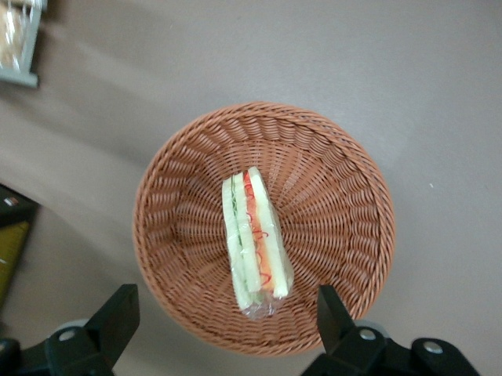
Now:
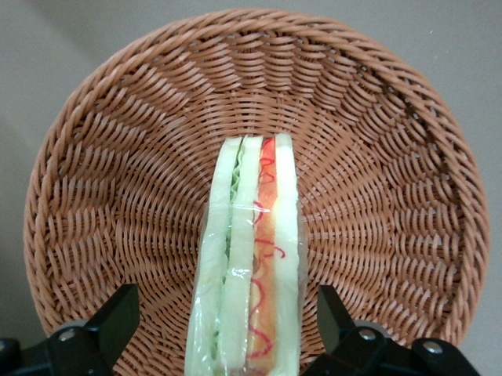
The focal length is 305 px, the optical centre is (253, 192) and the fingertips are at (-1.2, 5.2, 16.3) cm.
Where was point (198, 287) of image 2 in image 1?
[231, 262]
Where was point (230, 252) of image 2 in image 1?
[241, 242]
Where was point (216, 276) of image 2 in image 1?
[238, 255]
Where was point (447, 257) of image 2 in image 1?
[374, 237]
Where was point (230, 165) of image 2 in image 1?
[229, 196]
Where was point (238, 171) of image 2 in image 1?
[234, 199]
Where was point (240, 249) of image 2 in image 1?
[245, 239]
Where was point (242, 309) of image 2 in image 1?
[253, 267]
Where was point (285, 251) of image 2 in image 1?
[268, 233]
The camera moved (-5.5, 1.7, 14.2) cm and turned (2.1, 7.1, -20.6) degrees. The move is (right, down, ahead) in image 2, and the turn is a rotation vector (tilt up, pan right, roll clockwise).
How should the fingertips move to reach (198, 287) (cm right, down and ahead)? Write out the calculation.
In image 1: (231, 262)
Lens distortion: small
With the camera's turn undone = (231, 262) rotated by (-2.1, -7.1, 20.6) degrees = (167, 256)
Shift in x = 167 − 198 = -31 px
Pixels from centre = 167 − 253 = -86 px
Depth = (focal length × move right − pixels from centre × move ahead) / shift = (305 × (-5.5) − (-86) × 14.2) / (-31) = (-1677.5 − (-1221.2)) / (-31) = -456.3 / (-31) = 14.7 cm
Right of the camera = (x − centre x) × depth / focal length = (198 − 253) × 14.7 / 305 = -2.7 cm
Down from the camera = (y − centre y) × depth / focal length = (287 − 192) × 14.7 / 305 = 4.6 cm
From the fingertips = (right, down, depth) − fingertips = (-2.7, 4.6, 14.7) − (-1.2, 5.2, 16.3) = (-1.5, -0.6, -1.6) cm
Would closing now pinch that exact spot? yes
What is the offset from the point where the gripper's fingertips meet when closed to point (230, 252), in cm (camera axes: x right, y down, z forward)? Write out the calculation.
In image 1: (241, 242)
Lens distortion: small
With the camera's turn undone = (241, 242) rotated by (-2.1, -7.1, 20.6) degrees = (184, 240)
Shift in x = 184 − 230 = -46 px
Pixels from centre = 184 − 253 = -69 px
Depth = (focal length × move right − pixels from centre × move ahead) / shift = (305 × (-5.5) − (-69) × 14.2) / (-46) = (-1677.5 − (-979.8)) / (-46) = -697.7 / (-46) = 15.2 cm
Right of the camera = (x − centre x) × depth / focal length = (230 − 253) × 15.2 / 305 = -1.1 cm
Down from the camera = (y − centre y) × depth / focal length = (252 − 192) × 15.2 / 305 = 3.0 cm
From the fingertips = (right, down, depth) − fingertips = (-1.1, 3.0, 15.2) − (-1.2, 5.2, 16.3) = (0.1, -2.2, -1.1) cm
Would closing now pinch that exact spot? no
